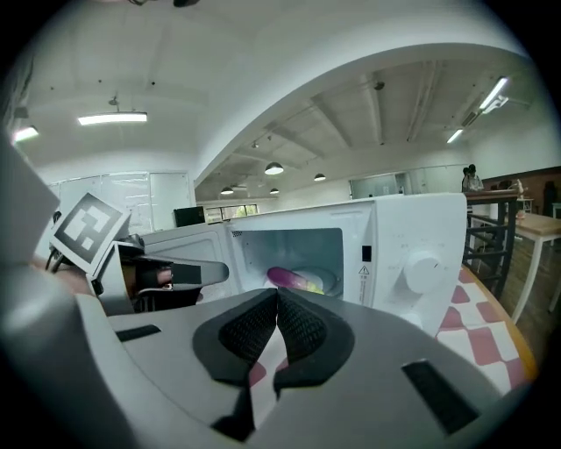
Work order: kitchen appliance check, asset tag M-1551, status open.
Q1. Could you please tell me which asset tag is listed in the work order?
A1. The asset tag listed in the work order is M-1551.

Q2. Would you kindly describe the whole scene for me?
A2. A gripper with dark jaws is facing an open white microwave that has a purple item inside it. Another gripper with a black-and-white square marker is on the left. Behind them is a large white room with ceiling lights, and there are tables and people off to the right.

Q3. Hey, which is nearer the camera, the purple eggplant located at x=289, y=278 or the point at x=346, y=273? Answer in a sentence.
A3. Between the purple eggplant located at x=289, y=278 and the point at x=346, y=273, the one closer to the camera is the point at x=346, y=273.

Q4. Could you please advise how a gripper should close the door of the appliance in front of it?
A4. Push the door gently and steadily towards the body, making sure nothing is caught in the opening.

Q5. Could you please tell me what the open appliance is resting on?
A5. A table with a checked covering

